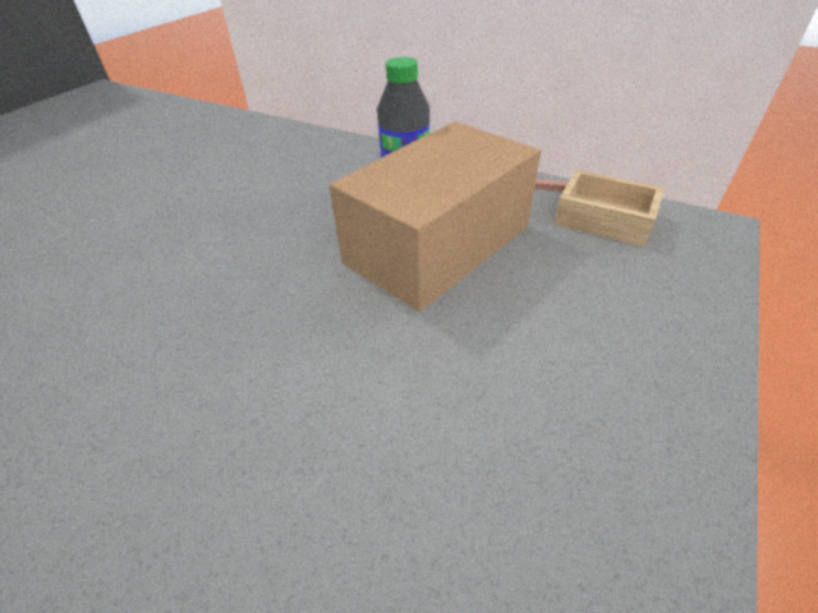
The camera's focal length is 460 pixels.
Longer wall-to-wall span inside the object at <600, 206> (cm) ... 7.2 cm
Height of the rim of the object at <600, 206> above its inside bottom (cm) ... 2.3 cm
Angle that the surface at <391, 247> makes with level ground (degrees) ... 90 deg
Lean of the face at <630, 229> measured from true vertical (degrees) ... 0 deg
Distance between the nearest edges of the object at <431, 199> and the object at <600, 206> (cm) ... 2.8 cm
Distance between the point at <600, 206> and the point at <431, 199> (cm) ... 17.9 cm
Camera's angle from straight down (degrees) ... 46 deg
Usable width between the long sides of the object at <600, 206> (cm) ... 4.8 cm
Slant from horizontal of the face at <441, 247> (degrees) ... 90 deg
